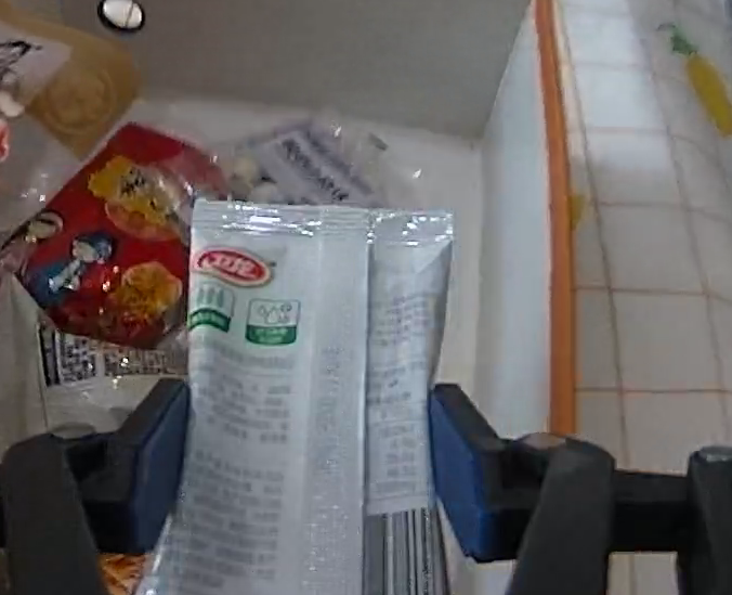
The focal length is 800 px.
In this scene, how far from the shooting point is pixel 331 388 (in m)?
0.148

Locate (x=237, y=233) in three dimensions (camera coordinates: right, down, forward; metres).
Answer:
(-0.026, -0.013, 0.166)

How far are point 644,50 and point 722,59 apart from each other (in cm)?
9.7

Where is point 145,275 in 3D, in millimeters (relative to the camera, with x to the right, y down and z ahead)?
(-85, -8, 306)

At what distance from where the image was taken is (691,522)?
82mm

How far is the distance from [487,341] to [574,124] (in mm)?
158

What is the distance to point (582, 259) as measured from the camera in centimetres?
37.6

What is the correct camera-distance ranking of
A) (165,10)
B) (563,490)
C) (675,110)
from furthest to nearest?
1. (675,110)
2. (165,10)
3. (563,490)

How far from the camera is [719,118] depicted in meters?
0.478

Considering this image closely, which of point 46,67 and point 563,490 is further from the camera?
point 46,67

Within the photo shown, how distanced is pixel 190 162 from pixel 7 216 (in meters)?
0.149

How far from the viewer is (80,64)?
21.0 centimetres

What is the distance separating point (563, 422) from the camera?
0.709ft

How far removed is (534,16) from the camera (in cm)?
31.7

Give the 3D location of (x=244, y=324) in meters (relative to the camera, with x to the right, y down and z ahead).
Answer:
(-0.023, 0.005, 0.154)

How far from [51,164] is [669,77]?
38.5cm

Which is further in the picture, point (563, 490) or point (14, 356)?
point (14, 356)

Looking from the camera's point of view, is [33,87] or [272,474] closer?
[272,474]

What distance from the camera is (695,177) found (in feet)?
1.359

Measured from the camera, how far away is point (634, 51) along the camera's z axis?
0.459 meters

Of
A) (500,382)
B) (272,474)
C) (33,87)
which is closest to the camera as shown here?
(272,474)

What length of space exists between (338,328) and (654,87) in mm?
362

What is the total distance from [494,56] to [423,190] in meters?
0.072
